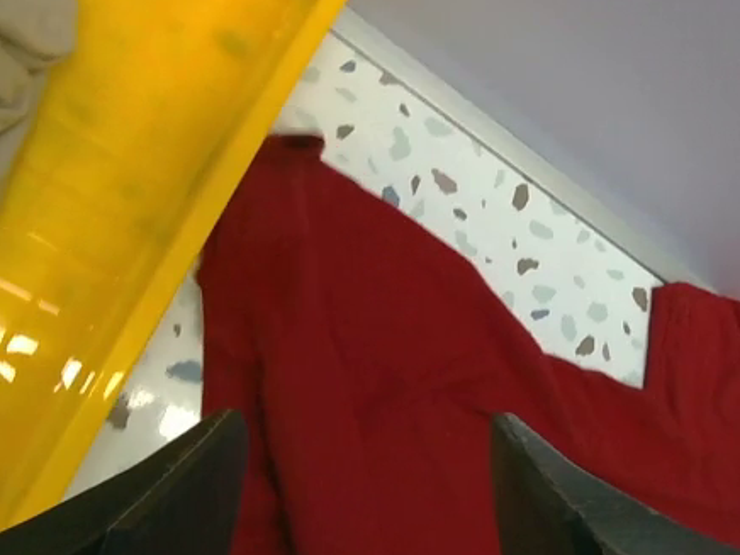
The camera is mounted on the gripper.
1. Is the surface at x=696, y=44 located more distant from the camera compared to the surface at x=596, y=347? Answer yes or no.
no
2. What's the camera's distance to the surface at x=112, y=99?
roughly 34 centimetres
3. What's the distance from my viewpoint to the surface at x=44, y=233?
roughly 31 centimetres
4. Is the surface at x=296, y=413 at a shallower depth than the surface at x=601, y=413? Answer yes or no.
yes
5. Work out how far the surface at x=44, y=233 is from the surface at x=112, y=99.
roughly 8 centimetres
